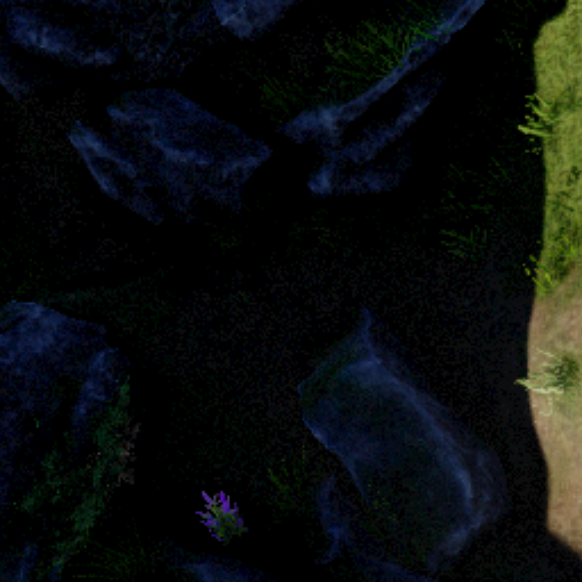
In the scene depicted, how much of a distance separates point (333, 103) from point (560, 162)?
2.77 metres

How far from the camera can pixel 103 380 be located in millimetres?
9440

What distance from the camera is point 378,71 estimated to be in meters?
9.15

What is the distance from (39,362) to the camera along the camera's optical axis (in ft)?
31.4

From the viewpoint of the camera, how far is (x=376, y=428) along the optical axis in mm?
7823

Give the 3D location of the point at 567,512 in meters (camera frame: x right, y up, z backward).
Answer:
(2.48, -2.08, -7.28)

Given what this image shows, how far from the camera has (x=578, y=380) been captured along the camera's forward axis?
6934 mm

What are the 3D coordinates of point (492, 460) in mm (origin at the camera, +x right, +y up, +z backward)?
(1963, -1747, -7861)

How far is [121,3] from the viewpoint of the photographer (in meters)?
12.9

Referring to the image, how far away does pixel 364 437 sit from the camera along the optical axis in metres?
7.88

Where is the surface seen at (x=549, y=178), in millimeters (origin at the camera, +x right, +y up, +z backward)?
(2654, 1186, -8470)

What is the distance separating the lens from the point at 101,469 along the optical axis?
7925 mm

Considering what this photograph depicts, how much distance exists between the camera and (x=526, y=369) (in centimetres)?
780
